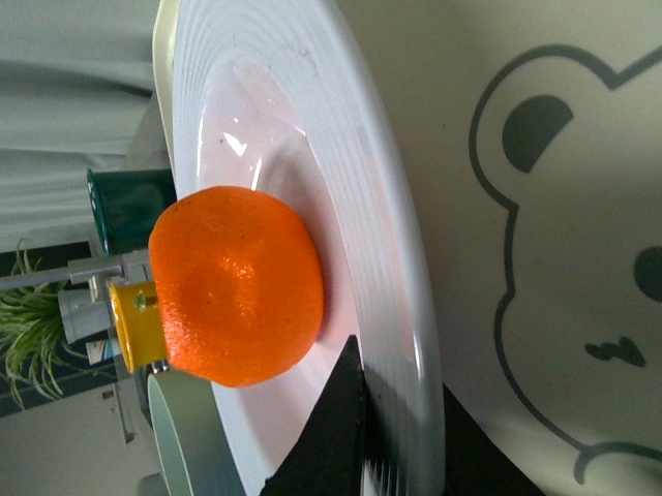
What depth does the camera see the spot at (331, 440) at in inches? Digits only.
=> 2.5
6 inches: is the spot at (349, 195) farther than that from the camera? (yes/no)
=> no
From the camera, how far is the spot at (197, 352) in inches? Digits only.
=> 5.1
